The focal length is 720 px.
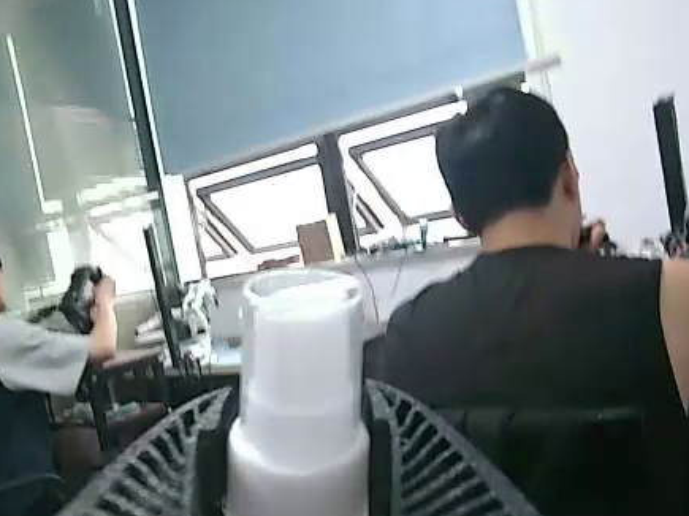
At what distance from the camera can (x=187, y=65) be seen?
310.1 cm

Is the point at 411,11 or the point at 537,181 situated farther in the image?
the point at 411,11

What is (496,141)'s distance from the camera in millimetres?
793

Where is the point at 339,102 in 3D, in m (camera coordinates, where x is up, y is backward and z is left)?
(0.570, -2.642, 0.017)

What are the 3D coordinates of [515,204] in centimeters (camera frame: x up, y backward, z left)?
(5.9, -80.0, -19.0)

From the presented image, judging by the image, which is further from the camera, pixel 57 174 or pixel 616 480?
pixel 57 174

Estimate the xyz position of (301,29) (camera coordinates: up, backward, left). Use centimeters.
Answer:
(85.4, -271.1, 16.0)

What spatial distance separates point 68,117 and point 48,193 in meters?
0.38

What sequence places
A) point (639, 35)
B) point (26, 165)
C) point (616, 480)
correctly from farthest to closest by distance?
point (26, 165) > point (639, 35) > point (616, 480)

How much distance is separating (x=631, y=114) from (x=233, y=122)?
61.95 inches

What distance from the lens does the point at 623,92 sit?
6.750 ft

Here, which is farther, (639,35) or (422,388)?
(639,35)

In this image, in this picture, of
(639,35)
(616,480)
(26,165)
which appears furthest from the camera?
(26,165)

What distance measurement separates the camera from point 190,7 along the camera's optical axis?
9.992 feet

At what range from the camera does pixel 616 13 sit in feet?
6.71

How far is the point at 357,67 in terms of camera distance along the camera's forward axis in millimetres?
2580

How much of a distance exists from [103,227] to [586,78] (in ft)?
7.50

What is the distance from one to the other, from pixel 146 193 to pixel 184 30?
0.81 meters

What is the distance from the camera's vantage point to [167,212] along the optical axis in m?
3.35

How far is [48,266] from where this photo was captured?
3237mm

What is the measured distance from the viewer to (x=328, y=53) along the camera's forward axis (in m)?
2.65

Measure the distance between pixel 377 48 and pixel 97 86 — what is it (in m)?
1.58

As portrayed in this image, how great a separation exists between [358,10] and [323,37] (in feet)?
0.56
